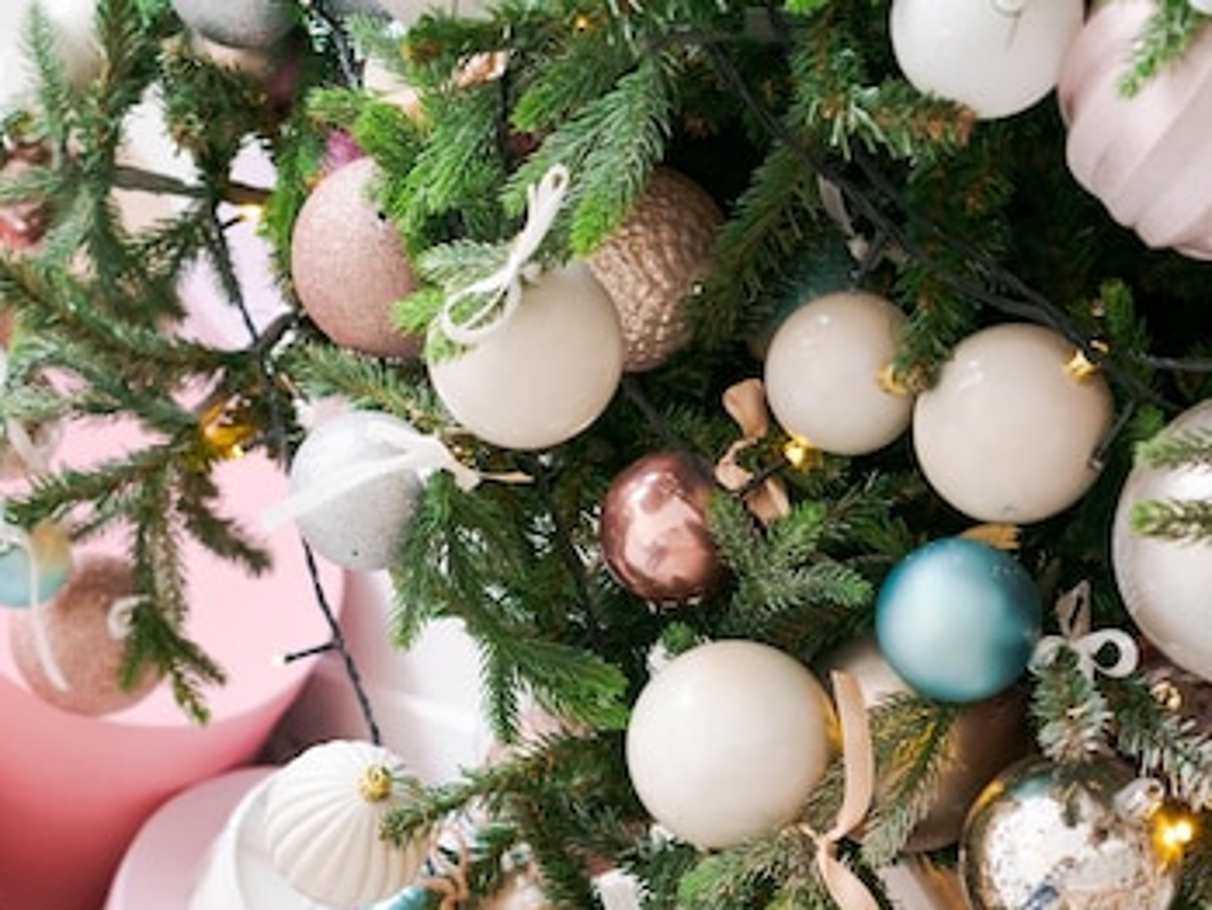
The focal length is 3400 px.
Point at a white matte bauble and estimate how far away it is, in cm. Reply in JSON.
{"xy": [1196, 564], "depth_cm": 111.6}
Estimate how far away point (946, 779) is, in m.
1.24
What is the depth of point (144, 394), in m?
1.40
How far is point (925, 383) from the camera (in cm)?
118.0
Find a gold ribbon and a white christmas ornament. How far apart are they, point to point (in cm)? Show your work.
Gold ribbon: pixel (849, 821), depth ~ 118.6 cm
White christmas ornament: pixel (727, 741), depth ~ 119.5 cm
Gap in the image plane ~ 5.0 cm
Depth gap = 119.5 - 118.6 = 0.9 cm
Total distance = sqrt(gap in the image plane**2 + depth gap**2) = sqrt(5.0**2 + 0.9**2) = 5.1 cm
